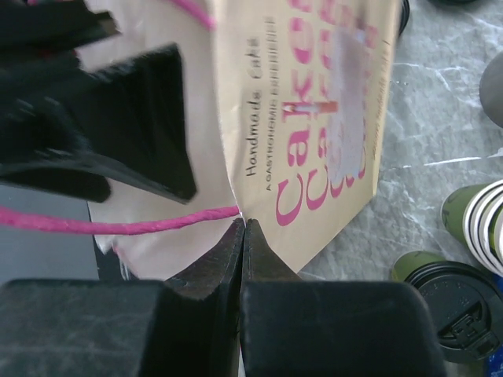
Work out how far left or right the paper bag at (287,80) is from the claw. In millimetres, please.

Right by 19 millimeters.

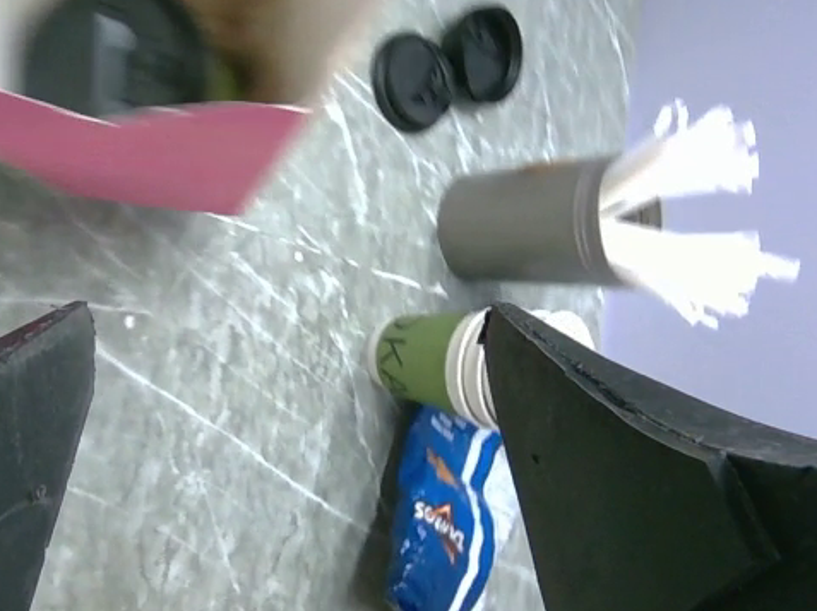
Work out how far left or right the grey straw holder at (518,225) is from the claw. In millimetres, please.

Right by 172 millimeters.

